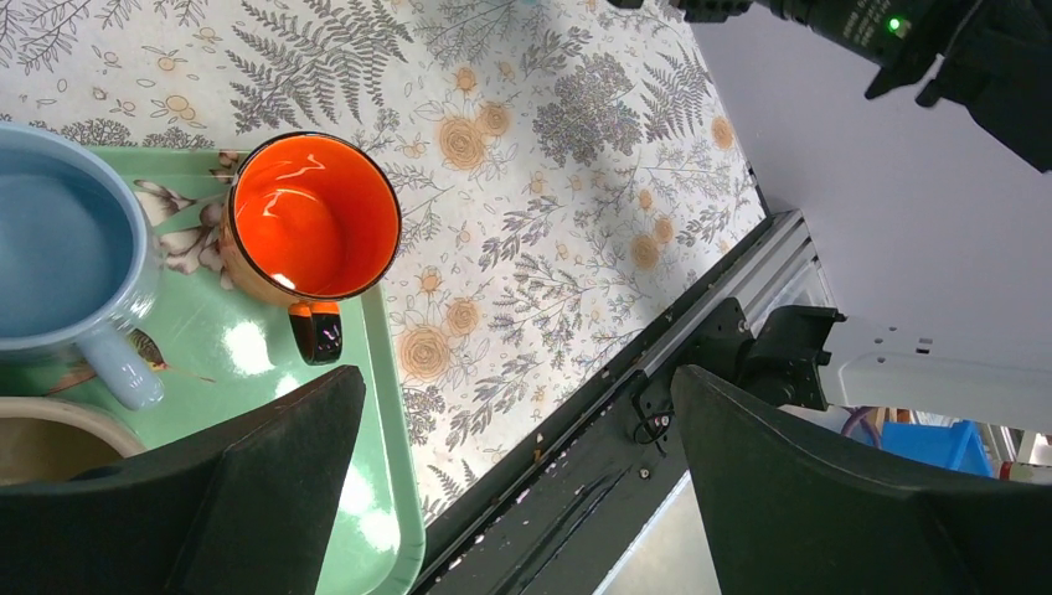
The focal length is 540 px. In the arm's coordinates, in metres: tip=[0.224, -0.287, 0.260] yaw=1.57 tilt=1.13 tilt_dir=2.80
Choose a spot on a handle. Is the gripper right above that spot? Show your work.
Handle: at (312, 316)
Going straight down, the gripper lands at: (305, 375)
Offset right in the picture ≈ -0.017 m
Offset up in the picture ≈ 0.030 m
Picture right, in the arm's axes = (cos(yaw), sin(yaw)) = (cos(1.57), sin(1.57)) = (0.001, 1.000)
Picture up, in the arm's axes = (-sin(yaw), cos(yaw)) = (-1.000, 0.001)
Move = offset right * picture right + offset up * picture up = -0.017 * (0.001, 1.000) + 0.030 * (-1.000, 0.001) = (-0.030, -0.017) m
Goal = tip + move = (0.224, -0.287) + (-0.030, -0.017) = (0.194, -0.304) m
Distance to move = sqrt((-0.030)^2 + (-0.017)^2) = 0.034 m
Lined up (within 0.02 m)? 0.034 >= 0.02, so no
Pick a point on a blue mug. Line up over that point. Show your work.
Blue mug: at (78, 253)
Going straight down, the gripper lands at: (305, 375)
Offset right in the picture ≈ -0.121 m
Offset up in the picture ≈ 0.062 m
Picture right, in the arm's axes = (cos(yaw), sin(yaw)) = (cos(1.57), sin(1.57)) = (0.001, 1.000)
Picture up, in the arm's axes = (-sin(yaw), cos(yaw)) = (-1.000, 0.001)
Move = offset right * picture right + offset up * picture up = -0.121 * (0.001, 1.000) + 0.062 * (-1.000, 0.001) = (-0.062, -0.121) m
Goal = tip + move = (0.224, -0.287) + (-0.062, -0.121) = (0.162, -0.408) m
Distance to move = sqrt((-0.062)^2 + (-0.121)^2) = 0.136 m
Already lined up (within 0.02 m)? 0.136 >= 0.02, so no
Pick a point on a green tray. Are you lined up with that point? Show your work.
Green tray: at (213, 335)
Going straight down, the gripper lands at: (305, 375)
Offset right in the picture ≈ -0.055 m
Offset up in the picture ≈ 0.023 m
Picture right, in the arm's axes = (cos(yaw), sin(yaw)) = (cos(1.57), sin(1.57)) = (0.001, 1.000)
Picture up, in the arm's axes = (-sin(yaw), cos(yaw)) = (-1.000, 0.001)
Move = offset right * picture right + offset up * picture up = -0.055 * (0.001, 1.000) + 0.023 * (-1.000, 0.001) = (-0.023, -0.055) m
Goal = tip + move = (0.224, -0.287) + (-0.023, -0.055) = (0.201, -0.342) m
Distance to move = sqrt((-0.023)^2 + (-0.055)^2) = 0.060 m
Lined up (within 0.02 m)? 0.060 >= 0.02, so no
